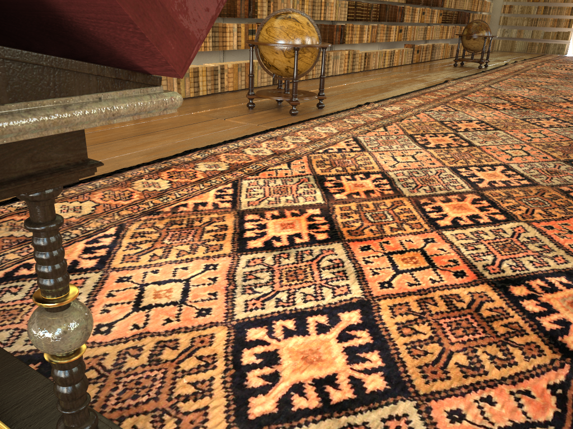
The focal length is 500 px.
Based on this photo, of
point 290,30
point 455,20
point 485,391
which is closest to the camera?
point 485,391

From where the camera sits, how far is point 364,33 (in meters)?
13.8

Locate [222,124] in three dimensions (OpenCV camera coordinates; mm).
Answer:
(-833, -1308, 6509)

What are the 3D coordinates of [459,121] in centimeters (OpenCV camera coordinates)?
(250, -149, 719)

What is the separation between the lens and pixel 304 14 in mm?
7256

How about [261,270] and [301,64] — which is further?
[301,64]

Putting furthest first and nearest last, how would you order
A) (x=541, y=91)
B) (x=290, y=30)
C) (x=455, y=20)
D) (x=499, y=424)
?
(x=455, y=20) → (x=541, y=91) → (x=290, y=30) → (x=499, y=424)

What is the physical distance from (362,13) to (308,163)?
10155 mm

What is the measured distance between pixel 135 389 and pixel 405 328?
1.22 metres

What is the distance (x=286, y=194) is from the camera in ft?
13.1

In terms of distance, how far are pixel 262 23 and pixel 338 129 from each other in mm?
2167

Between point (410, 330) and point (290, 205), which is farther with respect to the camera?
point (290, 205)

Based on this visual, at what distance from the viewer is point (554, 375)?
2.06m

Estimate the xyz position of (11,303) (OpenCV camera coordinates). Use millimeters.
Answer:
(-1326, 383, 2392)

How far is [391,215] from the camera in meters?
3.63

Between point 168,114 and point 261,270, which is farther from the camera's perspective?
point 168,114

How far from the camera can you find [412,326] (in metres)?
2.33

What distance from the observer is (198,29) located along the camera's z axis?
1044 millimetres

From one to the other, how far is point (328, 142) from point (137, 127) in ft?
7.80

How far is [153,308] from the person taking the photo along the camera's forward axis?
7.83ft

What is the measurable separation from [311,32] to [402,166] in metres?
3.20

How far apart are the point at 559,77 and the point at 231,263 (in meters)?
14.3

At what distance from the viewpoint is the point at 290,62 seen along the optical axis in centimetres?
709
